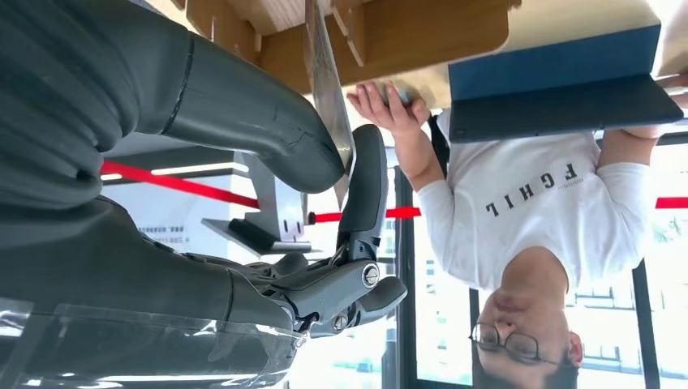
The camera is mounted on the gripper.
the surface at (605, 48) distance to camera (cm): 41.6
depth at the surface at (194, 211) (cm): 310.6
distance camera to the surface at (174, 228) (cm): 313.9
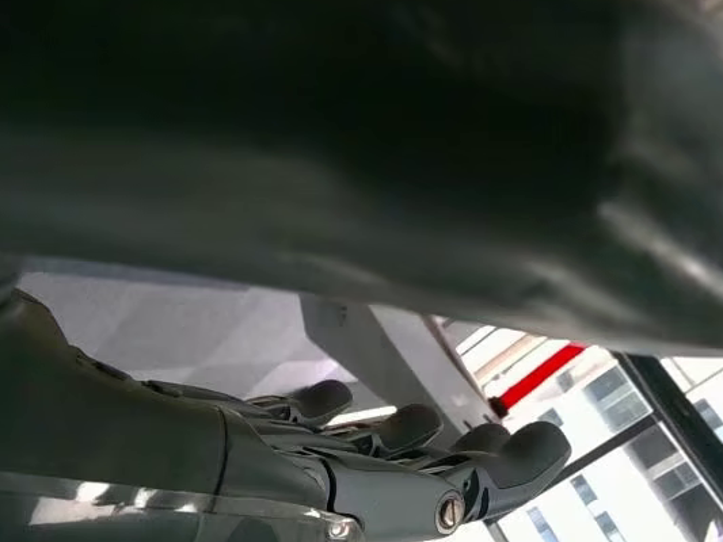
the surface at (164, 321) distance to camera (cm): 193.7
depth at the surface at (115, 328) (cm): 184.3
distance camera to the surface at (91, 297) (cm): 167.3
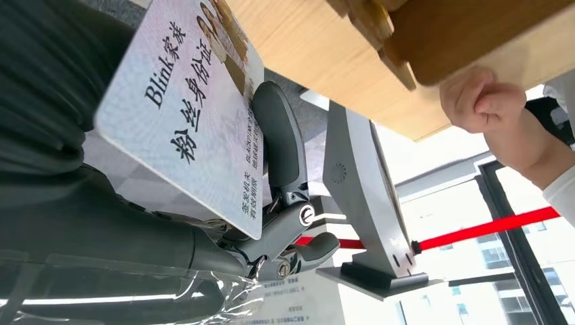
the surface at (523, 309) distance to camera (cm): 265.9
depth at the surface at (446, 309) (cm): 311.6
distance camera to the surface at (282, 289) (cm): 320.5
